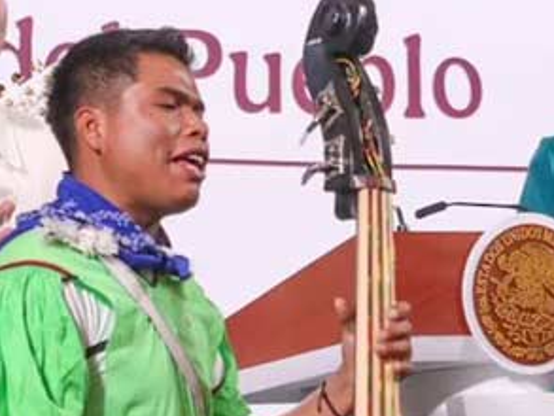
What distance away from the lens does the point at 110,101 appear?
11.8 ft

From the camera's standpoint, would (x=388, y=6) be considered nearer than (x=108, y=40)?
No

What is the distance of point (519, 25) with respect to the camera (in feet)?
17.8

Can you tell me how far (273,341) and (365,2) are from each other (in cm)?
103

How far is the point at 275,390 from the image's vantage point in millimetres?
4386

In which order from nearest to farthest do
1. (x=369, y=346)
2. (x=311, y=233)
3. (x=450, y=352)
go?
(x=369, y=346), (x=450, y=352), (x=311, y=233)

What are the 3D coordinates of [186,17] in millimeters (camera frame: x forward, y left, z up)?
(5170, 178, 372)

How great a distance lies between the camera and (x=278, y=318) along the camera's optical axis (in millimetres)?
4361

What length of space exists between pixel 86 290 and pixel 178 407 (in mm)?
195

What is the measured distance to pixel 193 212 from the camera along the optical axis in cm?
516

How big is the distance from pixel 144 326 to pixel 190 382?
0.32ft

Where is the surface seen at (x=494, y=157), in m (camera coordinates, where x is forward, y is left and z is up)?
(5.38, -0.44, 0.10)

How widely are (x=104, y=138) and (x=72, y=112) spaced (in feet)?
0.22

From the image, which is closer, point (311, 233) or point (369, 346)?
point (369, 346)

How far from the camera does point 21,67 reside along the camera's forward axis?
5.00m

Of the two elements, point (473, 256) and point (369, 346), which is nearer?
point (369, 346)

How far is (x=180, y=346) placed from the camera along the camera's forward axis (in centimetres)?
345

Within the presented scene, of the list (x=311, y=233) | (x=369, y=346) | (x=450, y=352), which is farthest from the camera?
(x=311, y=233)

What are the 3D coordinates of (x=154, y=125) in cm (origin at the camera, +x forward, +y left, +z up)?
(357, 17, 11)

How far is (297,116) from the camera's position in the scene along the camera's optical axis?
206 inches

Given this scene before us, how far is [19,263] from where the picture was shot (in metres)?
3.40

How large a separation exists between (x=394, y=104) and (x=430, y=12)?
21cm

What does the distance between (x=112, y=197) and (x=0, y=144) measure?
3.63 feet
